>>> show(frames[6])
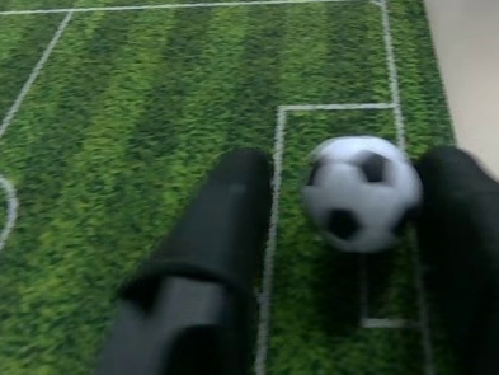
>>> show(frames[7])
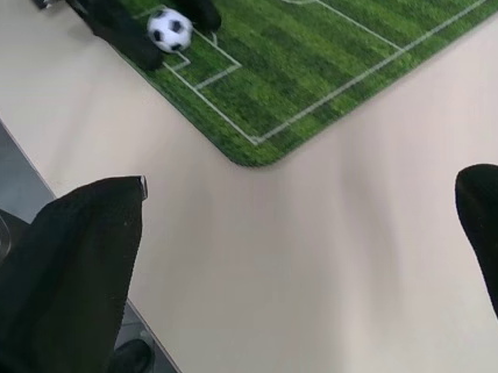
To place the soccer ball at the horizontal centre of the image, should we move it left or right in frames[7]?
Right.
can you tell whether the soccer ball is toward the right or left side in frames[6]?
Right.
